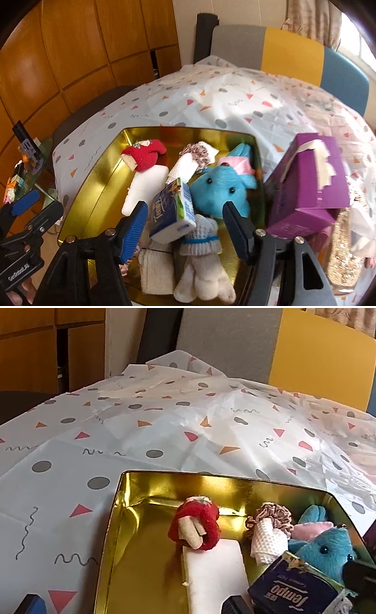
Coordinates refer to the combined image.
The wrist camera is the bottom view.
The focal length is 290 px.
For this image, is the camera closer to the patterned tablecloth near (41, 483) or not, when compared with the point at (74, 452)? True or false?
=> True
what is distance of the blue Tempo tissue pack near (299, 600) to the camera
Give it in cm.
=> Around 19.4 cm.
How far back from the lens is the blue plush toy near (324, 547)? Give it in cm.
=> About 25.0 cm.
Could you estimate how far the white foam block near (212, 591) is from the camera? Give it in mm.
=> Roughly 231 mm.
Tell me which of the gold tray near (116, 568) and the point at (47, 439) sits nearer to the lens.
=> It looks like the gold tray near (116, 568) is nearer.
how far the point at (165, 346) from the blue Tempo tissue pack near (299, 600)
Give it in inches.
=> Looks like 45.1 in.
